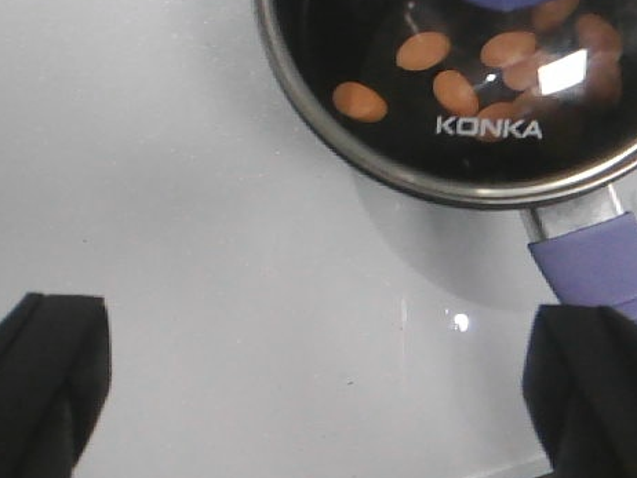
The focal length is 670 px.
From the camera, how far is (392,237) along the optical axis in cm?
32.7

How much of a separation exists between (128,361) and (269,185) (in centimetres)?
11.2

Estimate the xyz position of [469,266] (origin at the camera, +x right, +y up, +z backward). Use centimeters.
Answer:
(7.2, -1.3, -32.4)

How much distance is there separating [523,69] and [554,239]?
6.2 centimetres

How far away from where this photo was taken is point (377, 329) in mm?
330

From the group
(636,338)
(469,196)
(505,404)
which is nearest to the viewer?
(636,338)

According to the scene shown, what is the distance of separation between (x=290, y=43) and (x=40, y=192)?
171mm

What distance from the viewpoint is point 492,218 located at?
32.2 centimetres

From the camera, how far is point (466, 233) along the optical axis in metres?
0.324

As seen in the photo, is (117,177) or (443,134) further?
(117,177)

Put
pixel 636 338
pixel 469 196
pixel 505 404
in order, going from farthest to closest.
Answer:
1. pixel 505 404
2. pixel 469 196
3. pixel 636 338

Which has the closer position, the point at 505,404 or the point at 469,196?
the point at 469,196

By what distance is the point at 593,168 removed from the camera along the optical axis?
0.231 metres

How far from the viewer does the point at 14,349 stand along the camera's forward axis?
0.091 metres

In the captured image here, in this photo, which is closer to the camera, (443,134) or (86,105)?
(443,134)

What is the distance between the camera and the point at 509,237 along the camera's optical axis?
1.057 feet

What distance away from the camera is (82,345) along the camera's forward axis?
0.093m

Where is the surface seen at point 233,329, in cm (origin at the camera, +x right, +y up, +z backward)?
(-4.2, -4.4, -33.6)

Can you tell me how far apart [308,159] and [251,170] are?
0.094 feet

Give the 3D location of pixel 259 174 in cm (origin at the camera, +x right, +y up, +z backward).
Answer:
(-2.9, 3.2, -33.1)

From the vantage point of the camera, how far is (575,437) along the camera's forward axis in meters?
0.091

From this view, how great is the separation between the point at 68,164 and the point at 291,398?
6.33 inches

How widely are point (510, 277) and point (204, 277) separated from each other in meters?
0.148
